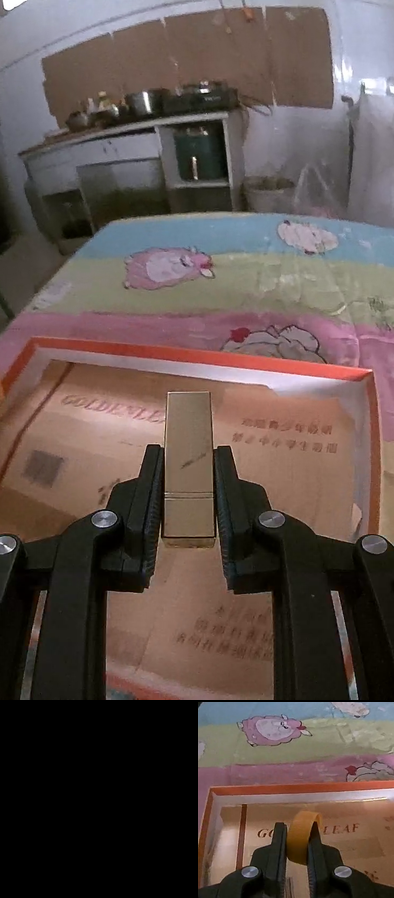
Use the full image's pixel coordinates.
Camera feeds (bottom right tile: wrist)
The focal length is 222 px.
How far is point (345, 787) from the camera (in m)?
0.258
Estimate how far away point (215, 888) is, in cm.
7.1
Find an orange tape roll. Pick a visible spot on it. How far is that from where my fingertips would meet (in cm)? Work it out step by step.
Where the fingertips would meet: at (296, 829), depth ≈ 13.1 cm
Orange tape roll: at (302, 837), depth ≈ 10.5 cm
Ahead = object depth − fingertip depth = 10.5 − 13.1 = -2.6 cm
Right of the fingertips ≈ 0.3 cm
Down from the fingertips ≈ -0.3 cm
Straight-line distance = √(ahead² + right² + down²) = √((-2.6)² + 0.3² + (-0.3)²) = 2.6 cm
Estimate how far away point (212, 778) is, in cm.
29.5
